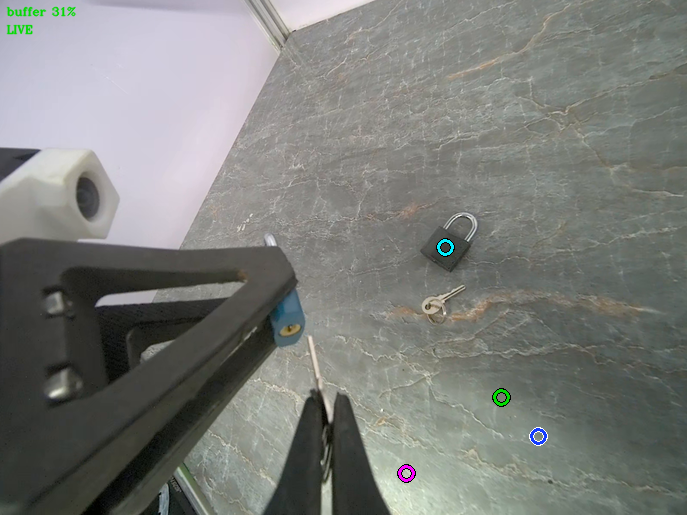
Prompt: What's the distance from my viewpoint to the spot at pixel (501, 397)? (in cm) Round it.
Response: 22 centimeters

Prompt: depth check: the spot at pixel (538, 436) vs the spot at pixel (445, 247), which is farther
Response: the spot at pixel (445, 247)

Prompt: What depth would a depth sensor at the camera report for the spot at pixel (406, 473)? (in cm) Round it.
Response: 23 centimeters

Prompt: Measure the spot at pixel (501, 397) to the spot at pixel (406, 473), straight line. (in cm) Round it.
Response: 9 centimeters

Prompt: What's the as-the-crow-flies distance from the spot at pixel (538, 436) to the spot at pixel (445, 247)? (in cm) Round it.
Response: 14 centimeters

